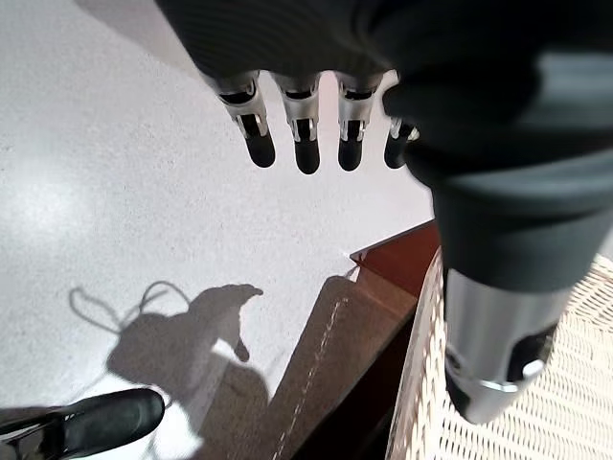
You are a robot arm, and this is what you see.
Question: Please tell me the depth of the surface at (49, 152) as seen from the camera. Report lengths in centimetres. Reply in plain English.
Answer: The camera is separated from the surface at (49, 152) by 49.2 cm.

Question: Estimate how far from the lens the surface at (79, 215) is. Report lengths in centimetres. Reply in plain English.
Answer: Seen from the camera, the surface at (79, 215) lies at a depth of 47.3 cm.

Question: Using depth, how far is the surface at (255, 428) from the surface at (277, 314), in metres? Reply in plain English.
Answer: The direct distance between the surface at (255, 428) and the surface at (277, 314) works out to 0.170 m.

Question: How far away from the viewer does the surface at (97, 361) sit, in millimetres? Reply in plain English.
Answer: The z-distance from the camera to the surface at (97, 361) is 416 mm.

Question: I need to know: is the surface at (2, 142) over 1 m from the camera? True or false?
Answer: false

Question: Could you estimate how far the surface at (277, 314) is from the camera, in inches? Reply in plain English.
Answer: From where the picture was taken, the surface at (277, 314) is about 20.5 in away.

